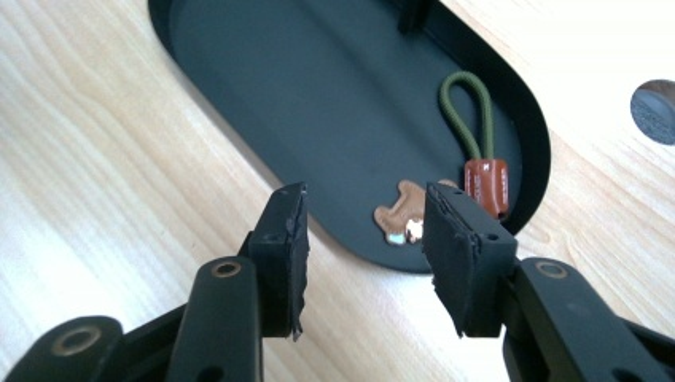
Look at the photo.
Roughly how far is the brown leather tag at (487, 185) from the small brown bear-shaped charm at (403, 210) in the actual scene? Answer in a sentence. From the brown leather tag at (487, 185) to the small brown bear-shaped charm at (403, 210) it is 5.3 cm.
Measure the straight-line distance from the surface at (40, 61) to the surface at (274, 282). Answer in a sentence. From the surface at (40, 61) to the surface at (274, 282) it is 28.8 cm.
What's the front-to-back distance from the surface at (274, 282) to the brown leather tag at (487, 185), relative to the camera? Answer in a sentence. The extra depth of the brown leather tag at (487, 185) over the surface at (274, 282) is 13.7 cm.
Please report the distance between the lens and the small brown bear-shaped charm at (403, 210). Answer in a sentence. Seen from the camera, the small brown bear-shaped charm at (403, 210) lies at a depth of 22.2 cm.
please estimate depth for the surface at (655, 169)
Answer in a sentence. The surface at (655, 169) appears at a camera distance of 23.0 cm.
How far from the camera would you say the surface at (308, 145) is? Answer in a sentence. In this image, the depth of the surface at (308, 145) is roughly 23.4 cm.
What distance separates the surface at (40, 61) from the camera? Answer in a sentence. Measured from the camera, the surface at (40, 61) is 24.8 cm away.
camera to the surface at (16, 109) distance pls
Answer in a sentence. In this image, the depth of the surface at (16, 109) is roughly 24.1 cm.
